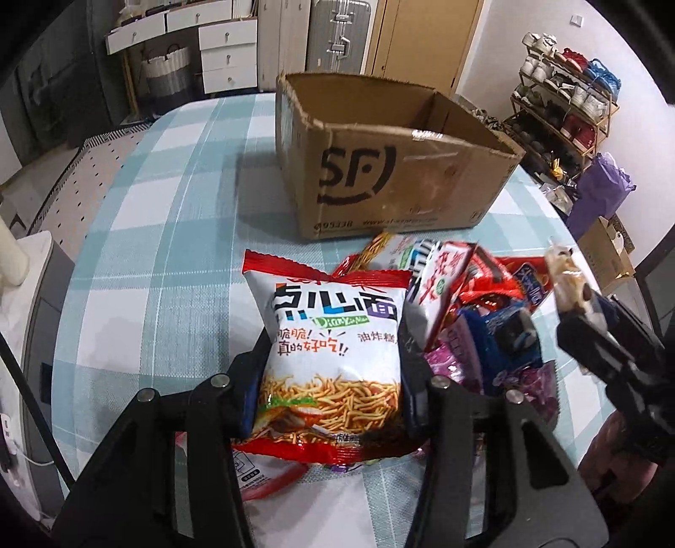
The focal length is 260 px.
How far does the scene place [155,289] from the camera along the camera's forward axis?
181 millimetres

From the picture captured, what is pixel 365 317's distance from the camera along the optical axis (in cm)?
9.4

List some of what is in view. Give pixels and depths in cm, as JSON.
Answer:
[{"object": "brown cardboard box", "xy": [380, 186], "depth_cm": 18.0}, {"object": "white-and-red noodle snack bag", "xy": [333, 358], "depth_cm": 7.9}]

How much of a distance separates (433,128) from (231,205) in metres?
0.264

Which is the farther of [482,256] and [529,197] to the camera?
[529,197]

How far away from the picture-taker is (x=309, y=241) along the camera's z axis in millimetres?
225

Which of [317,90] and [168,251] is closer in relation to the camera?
[168,251]

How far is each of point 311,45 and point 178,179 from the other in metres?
1.498

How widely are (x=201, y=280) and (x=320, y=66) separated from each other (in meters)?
1.634

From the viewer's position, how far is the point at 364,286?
0.107 meters

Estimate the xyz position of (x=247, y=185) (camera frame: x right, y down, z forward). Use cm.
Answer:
(-8.8, -8.4, 25.8)

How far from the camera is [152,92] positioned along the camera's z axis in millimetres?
1113

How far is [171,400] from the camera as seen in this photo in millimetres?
67

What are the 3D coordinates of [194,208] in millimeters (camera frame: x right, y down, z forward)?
(-137, -58, 234)

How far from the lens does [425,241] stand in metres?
0.162

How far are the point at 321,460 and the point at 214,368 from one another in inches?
4.68

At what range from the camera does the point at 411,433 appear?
0.213 feet

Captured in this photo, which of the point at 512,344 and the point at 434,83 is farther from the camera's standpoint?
the point at 434,83
